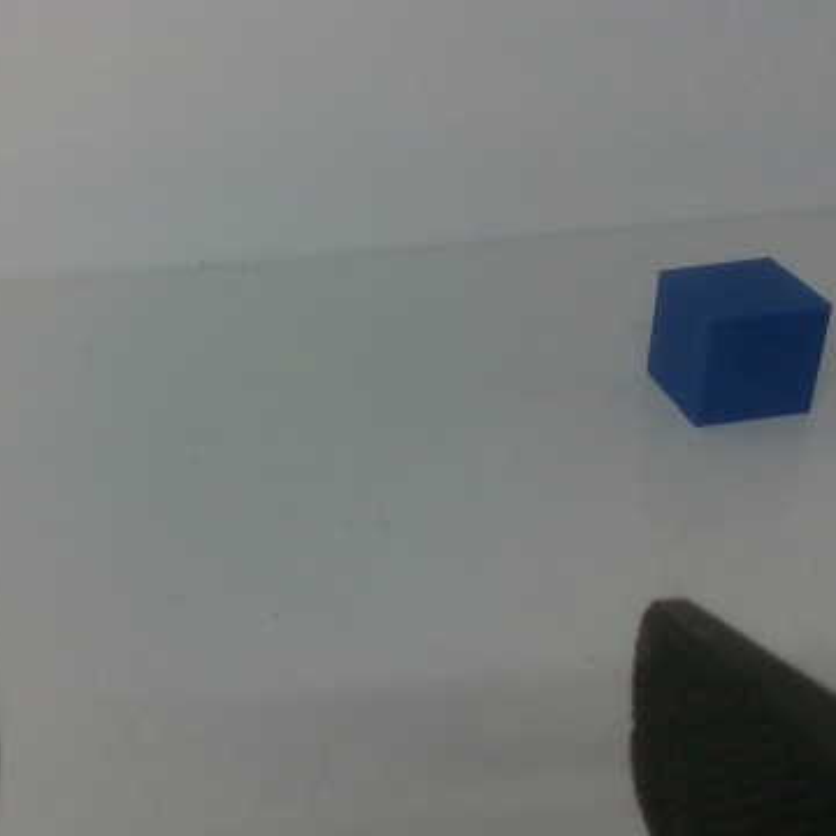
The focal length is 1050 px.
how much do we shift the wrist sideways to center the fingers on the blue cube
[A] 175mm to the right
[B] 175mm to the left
[A]

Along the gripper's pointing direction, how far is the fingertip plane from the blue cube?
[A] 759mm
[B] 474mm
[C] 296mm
[C]

